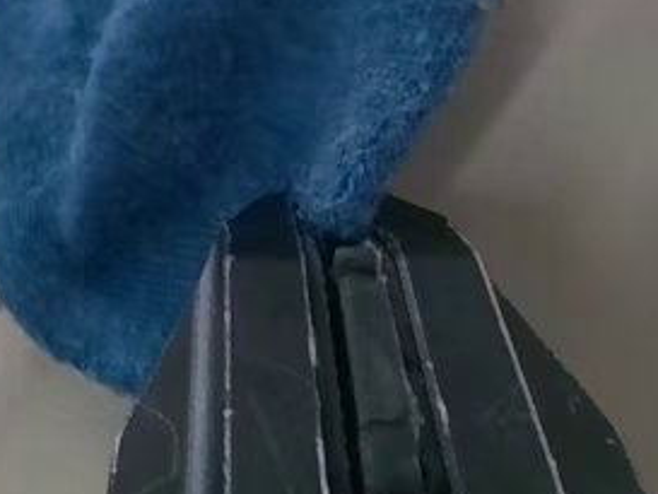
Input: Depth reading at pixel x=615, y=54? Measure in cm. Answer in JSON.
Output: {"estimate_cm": 10.3}
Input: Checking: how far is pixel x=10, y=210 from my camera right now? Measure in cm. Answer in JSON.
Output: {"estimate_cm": 11.1}
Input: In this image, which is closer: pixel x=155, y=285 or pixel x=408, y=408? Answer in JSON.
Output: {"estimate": "pixel x=408, y=408"}
